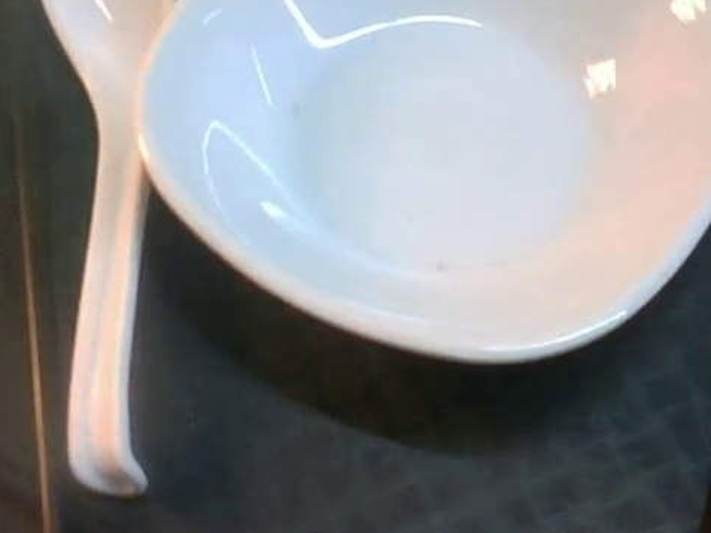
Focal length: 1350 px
Measured from the camera, the spot at (x=221, y=146) is 33.1 centimeters away.
The depth of the dish at (x=449, y=91) is 36.4 centimeters.
In camera coordinates, the spoon at (x=106, y=119) has a depth of 34.9 centimeters.
Relative to the camera, the spot at (x=237, y=39) sits at a depth of 34.9 centimeters.
The distance separating the spoon at (x=106, y=119) and the dish at (x=449, y=91) is roughly 9.1 centimeters.
